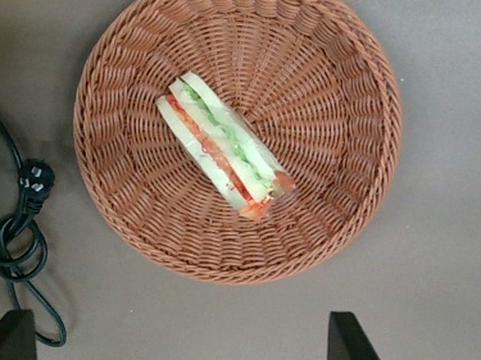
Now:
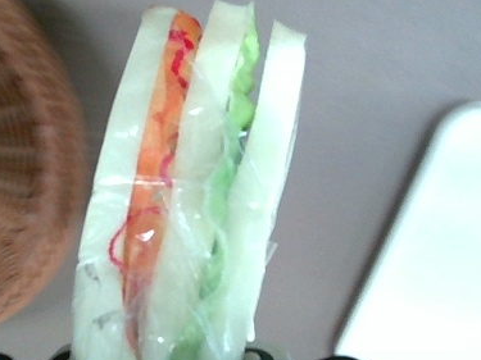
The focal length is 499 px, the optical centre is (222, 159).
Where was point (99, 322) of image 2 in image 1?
moved
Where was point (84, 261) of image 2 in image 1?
moved
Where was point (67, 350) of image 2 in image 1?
on the gripper
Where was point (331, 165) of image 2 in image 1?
out of view
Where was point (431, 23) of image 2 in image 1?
out of view
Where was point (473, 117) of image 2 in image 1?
out of view
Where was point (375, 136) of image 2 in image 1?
out of view
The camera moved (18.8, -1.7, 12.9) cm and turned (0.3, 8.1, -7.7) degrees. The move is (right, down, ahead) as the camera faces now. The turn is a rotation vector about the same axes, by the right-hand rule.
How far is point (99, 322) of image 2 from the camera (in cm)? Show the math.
Match in image 1: it moved, so can't triangulate
Estimated depth ≈ 9.9 cm
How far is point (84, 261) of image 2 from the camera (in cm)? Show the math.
Match in image 1: it moved, so can't triangulate
Estimated depth ≈ 10.2 cm
